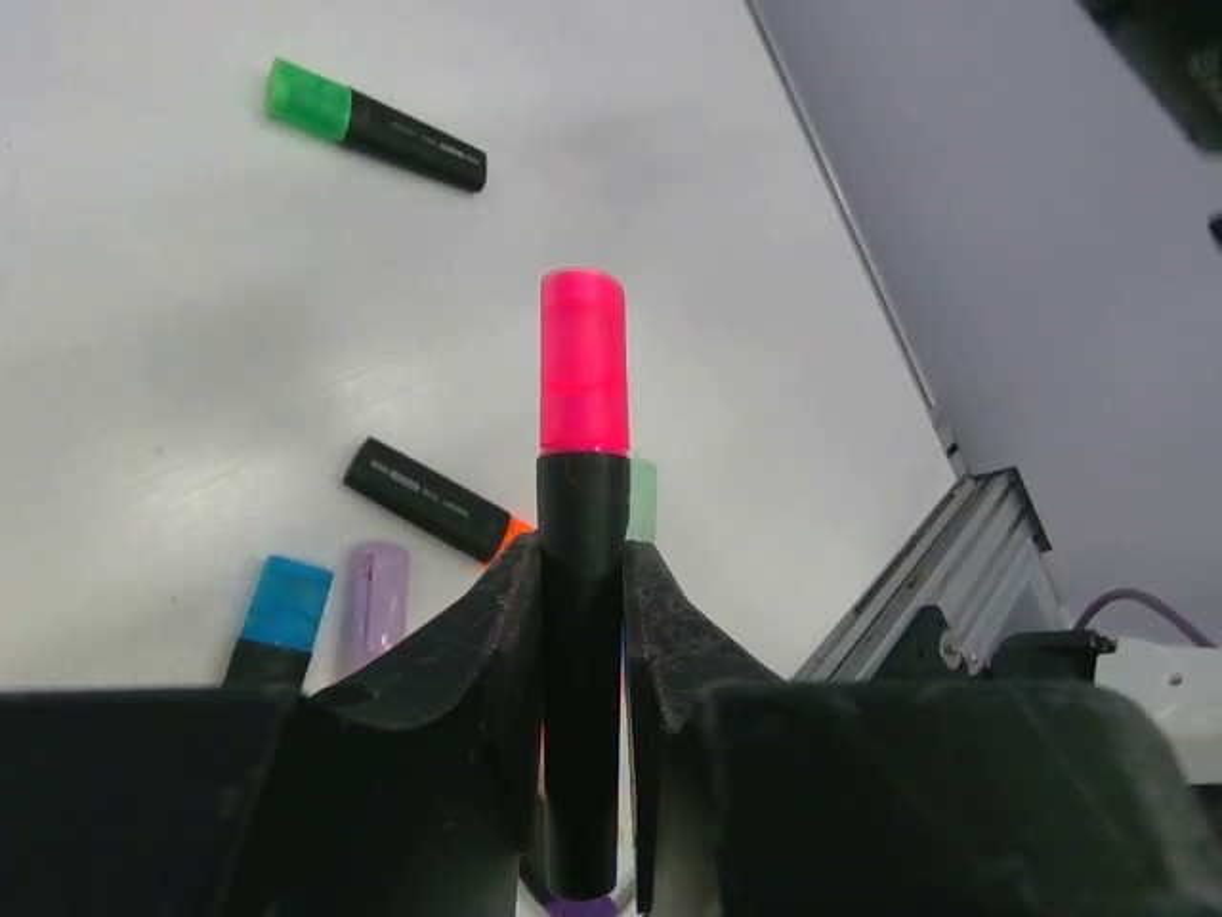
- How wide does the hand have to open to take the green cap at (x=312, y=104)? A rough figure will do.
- Roughly 1 in.
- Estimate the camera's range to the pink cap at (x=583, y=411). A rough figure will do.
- Around 5 in.
